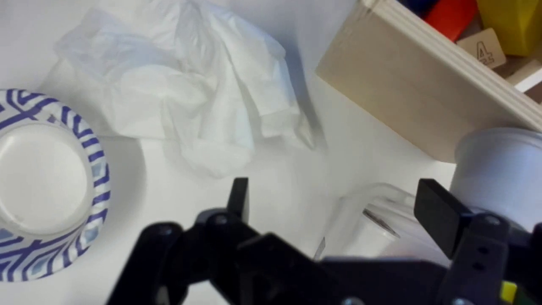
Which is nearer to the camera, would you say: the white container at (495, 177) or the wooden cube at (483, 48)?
The white container
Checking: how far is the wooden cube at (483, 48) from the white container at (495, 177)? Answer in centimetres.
Around 14.5 centimetres
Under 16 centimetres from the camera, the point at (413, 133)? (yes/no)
No
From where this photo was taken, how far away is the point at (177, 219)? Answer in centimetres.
Around 28.4 centimetres
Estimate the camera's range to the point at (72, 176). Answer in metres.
Around 0.275 metres
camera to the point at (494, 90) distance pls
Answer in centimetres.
Around 14.2 centimetres
